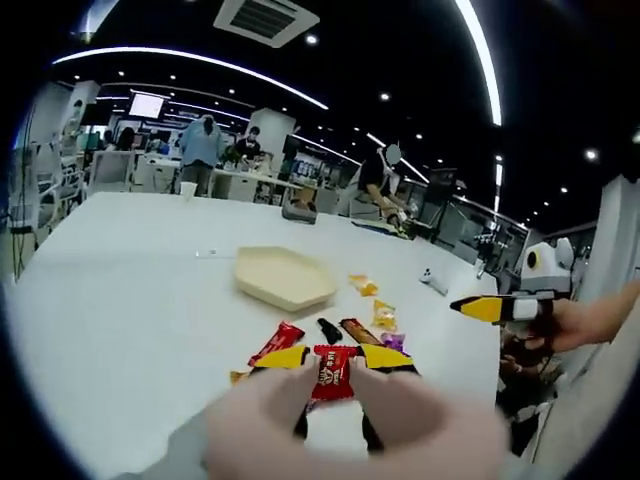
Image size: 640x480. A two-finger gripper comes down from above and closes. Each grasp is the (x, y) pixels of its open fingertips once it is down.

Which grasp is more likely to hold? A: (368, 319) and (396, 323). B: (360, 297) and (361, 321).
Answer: A

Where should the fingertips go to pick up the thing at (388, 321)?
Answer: [[365, 317], [401, 327]]

